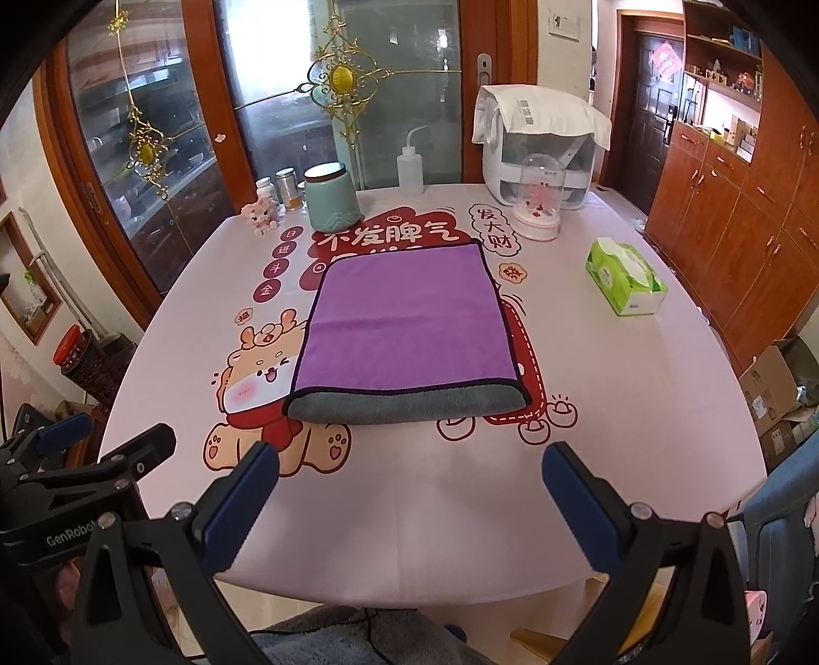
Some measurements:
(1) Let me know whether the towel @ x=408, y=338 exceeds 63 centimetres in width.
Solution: No.
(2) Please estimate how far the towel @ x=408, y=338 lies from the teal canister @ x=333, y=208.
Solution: 34.8 centimetres.
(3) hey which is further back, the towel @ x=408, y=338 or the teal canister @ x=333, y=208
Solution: The teal canister.
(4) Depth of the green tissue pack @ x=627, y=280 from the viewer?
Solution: 40.0 centimetres.
